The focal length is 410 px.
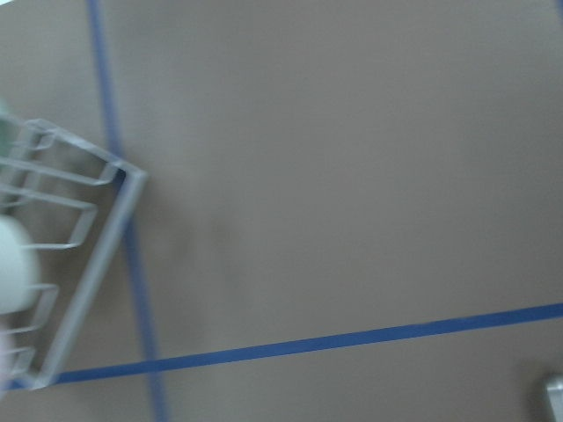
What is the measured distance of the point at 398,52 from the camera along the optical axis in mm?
326

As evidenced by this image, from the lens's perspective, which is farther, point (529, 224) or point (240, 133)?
point (240, 133)

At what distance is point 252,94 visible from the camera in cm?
35.1

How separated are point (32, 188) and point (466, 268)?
0.387 meters

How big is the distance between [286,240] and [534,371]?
0.651ft

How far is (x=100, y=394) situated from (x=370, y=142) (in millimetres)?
313

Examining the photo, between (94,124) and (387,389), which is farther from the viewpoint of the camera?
(94,124)

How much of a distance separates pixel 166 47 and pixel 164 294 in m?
0.223

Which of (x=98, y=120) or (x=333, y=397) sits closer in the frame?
(x=333, y=397)

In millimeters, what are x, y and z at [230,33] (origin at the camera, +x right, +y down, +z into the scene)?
(-45, -159, 362)

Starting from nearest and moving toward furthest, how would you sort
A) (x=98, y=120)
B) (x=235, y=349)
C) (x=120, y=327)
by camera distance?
1. (x=235, y=349)
2. (x=120, y=327)
3. (x=98, y=120)

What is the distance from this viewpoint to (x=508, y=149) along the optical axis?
0.985 ft

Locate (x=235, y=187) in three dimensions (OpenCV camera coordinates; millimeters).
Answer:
(-39, -22, 346)

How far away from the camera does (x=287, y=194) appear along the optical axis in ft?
1.098

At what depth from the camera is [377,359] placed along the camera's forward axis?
306mm

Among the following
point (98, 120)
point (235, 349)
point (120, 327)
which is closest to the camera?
point (235, 349)

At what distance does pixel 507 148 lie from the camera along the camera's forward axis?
301mm

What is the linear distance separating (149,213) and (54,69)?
182mm

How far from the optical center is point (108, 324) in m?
0.359

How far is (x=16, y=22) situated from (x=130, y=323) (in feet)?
1.089

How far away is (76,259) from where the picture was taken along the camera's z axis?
37.2 cm

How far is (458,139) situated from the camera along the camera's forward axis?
30.9 cm

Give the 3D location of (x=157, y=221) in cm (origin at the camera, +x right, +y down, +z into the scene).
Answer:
(-10.9, 0.8, 35.8)
